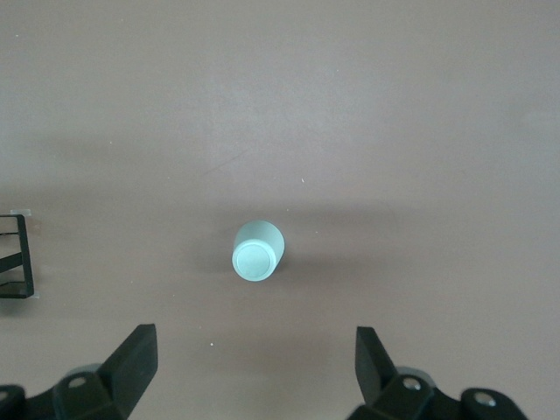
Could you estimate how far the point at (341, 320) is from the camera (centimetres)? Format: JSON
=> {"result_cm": 53.1}
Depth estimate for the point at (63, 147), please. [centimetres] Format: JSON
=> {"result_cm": 49.6}
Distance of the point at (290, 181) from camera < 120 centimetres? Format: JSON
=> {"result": true}
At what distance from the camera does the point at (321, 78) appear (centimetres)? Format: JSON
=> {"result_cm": 47.4}
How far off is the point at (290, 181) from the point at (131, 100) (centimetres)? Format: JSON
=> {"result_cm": 25.6}
